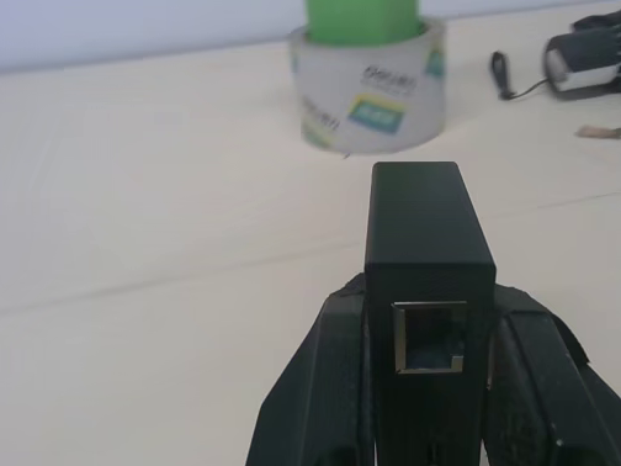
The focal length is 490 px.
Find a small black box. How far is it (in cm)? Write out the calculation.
Pixel: (430, 265)
Opposite edges: (370, 335), (488, 335)
Apparent size = 488 - 370 = 118 px
Physical size ~ 1.9 cm
Depth = focal length * physical size / apparent size = 490 * 1.9 / 118 = 7.9 cm
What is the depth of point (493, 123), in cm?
31.7
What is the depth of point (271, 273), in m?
0.206
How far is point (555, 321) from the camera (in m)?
0.077
